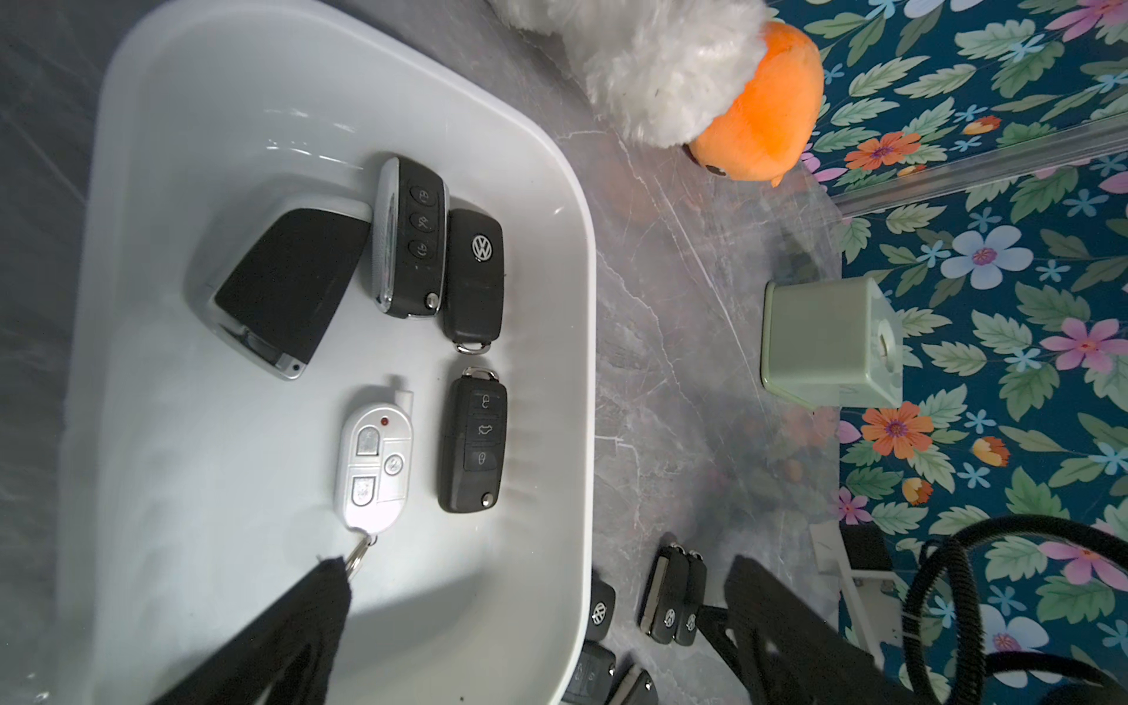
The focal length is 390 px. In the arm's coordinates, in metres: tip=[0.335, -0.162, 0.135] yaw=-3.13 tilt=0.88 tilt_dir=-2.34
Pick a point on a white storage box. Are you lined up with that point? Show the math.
White storage box: pixel (306, 91)
Spot straight below the gripper: (389, 496)
Offset right in the image ≈ -0.047 m
Offset up in the image ≈ 0.138 m
Image right, in the arm's axes = (cos(yaw), sin(yaw)) = (cos(-3.13), sin(-3.13)) = (-1.000, -0.012)
Image up, in the arm's axes = (-sin(yaw), cos(yaw)) = (0.012, -1.000)
Move = offset right × image right + offset up × image up = -0.047 × (-1.000, -0.012) + 0.138 × (0.012, -1.000) = (0.049, -0.137) m
Goal = tip + move = (0.335, -0.162) + (0.049, -0.137) = (0.384, -0.299) m
Length of the move = √(0.049² + (-0.137)²) = 0.145 m
Lined up (within 0.02 m)? 0.145 ≥ 0.02, so no
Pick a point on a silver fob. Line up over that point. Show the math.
Silver fob: pixel (373, 465)
Spot straight below the gripper: (389, 496)
Offset right in the image ≈ -0.008 m
Offset up in the image ≈ 0.013 m
Image right, in the arm's axes = (cos(yaw), sin(yaw)) = (cos(-3.13), sin(-3.13)) = (-1.000, -0.012)
Image up, in the arm's axes = (-sin(yaw), cos(yaw)) = (0.012, -1.000)
Move = offset right × image right + offset up × image up = -0.008 × (-1.000, -0.012) + 0.013 × (0.012, -1.000) = (0.008, -0.013) m
Goal = tip + move = (0.335, -0.162) + (0.008, -0.013) = (0.343, -0.175) m
Length of the move = √(0.008² + (-0.013)²) = 0.015 m
Lined up already (within 0.02 m)? 0.015 < 0.02, so yes
